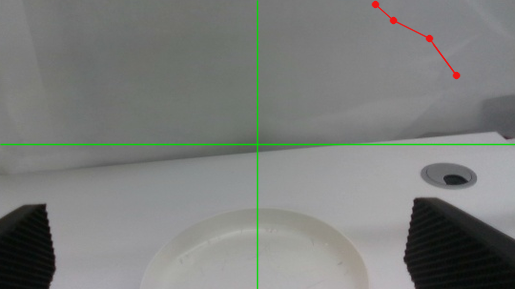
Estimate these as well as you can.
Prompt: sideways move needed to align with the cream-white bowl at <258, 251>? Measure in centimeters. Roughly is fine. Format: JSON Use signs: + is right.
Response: {"right_cm": 3}

